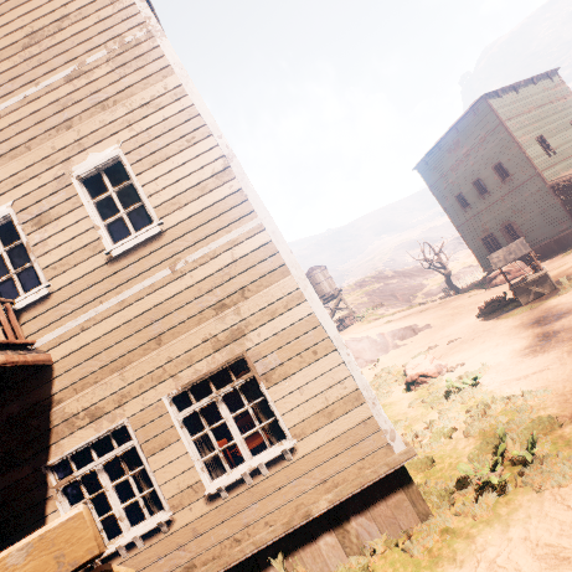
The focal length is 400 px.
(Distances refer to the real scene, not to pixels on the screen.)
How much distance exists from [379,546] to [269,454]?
1.94 meters

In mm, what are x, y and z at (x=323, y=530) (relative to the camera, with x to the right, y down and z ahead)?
(524, 3461, 5677)

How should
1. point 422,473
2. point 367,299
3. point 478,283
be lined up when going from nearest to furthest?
point 422,473 < point 478,283 < point 367,299

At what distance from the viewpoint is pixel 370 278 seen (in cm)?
6086

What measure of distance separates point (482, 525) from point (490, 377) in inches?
227

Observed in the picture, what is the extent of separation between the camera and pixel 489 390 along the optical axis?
9163 mm

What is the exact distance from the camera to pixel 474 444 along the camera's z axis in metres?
7.06

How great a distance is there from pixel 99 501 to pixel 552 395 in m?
16.4

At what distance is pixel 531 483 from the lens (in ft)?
16.9

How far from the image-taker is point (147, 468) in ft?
18.9

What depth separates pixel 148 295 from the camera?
6.17 meters

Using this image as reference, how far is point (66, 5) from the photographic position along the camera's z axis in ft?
23.0

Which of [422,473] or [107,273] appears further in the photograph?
[422,473]

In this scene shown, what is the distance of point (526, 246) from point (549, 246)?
43.8 feet

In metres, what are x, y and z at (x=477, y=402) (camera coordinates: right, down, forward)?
(4.25, 2.60, 8.90)

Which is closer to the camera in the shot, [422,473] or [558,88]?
[422,473]

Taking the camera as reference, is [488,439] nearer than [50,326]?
No

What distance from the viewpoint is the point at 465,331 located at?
57.0ft

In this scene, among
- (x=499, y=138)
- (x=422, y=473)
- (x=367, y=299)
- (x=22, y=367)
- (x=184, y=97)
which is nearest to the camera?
(x=22, y=367)

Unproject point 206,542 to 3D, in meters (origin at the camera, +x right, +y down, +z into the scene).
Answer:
(-1.12, 3.60, 5.61)

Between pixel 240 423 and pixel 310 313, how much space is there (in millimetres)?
4776

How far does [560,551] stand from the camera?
3.98 metres

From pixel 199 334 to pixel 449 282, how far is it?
38.3 metres
